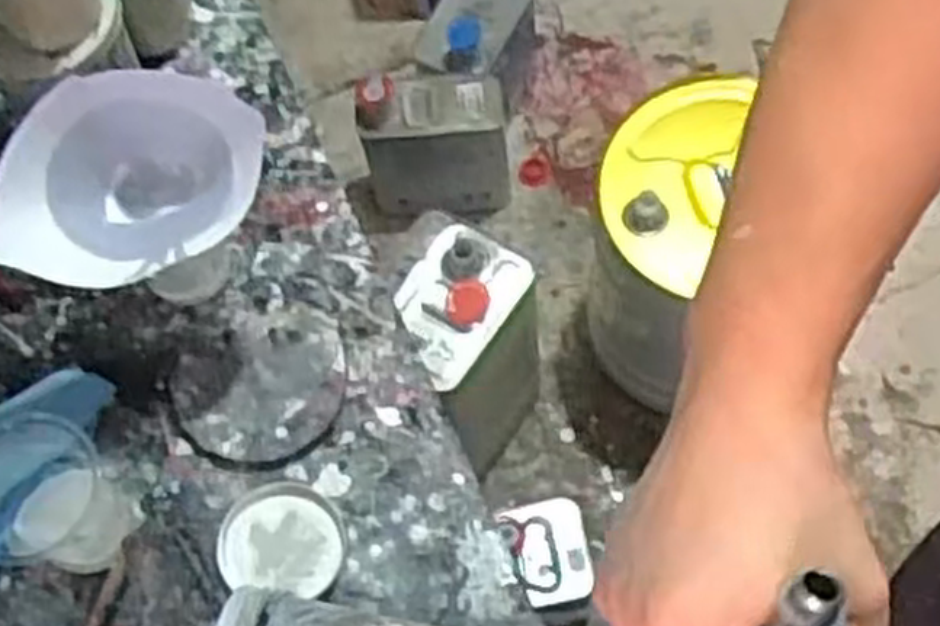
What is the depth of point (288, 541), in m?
0.648
